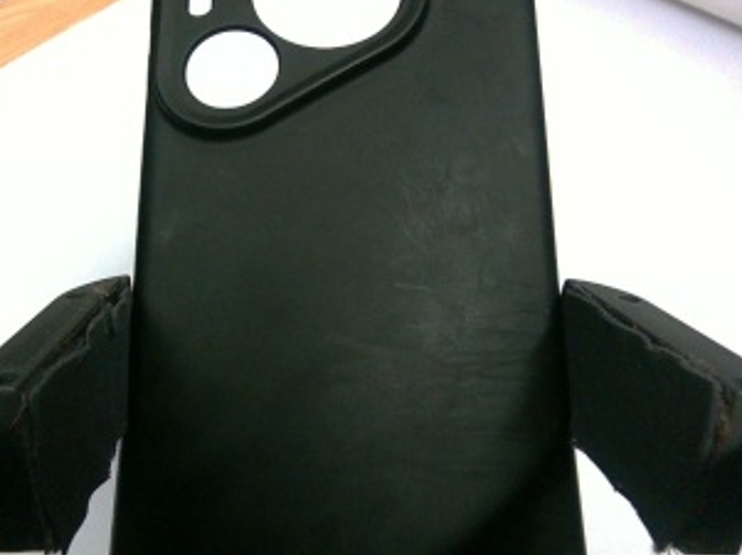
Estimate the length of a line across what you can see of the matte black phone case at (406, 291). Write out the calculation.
True size ≈ 6.7 cm
Opposite edges: (136, 291), (555, 291)
Apparent size = 555 − 136 = 419 px
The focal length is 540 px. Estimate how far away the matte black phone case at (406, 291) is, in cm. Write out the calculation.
Distance from the camera = focal length × true size / apparent size = 540 × 6.7 / 419 = 8.6 cm
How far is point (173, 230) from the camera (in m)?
0.087
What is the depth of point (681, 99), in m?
0.249
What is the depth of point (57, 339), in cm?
7.3
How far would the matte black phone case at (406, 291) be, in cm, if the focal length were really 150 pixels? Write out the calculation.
Distance from the camera = focal length × true size / apparent size = 150 × 6.7 / 419 = 2.4 cm
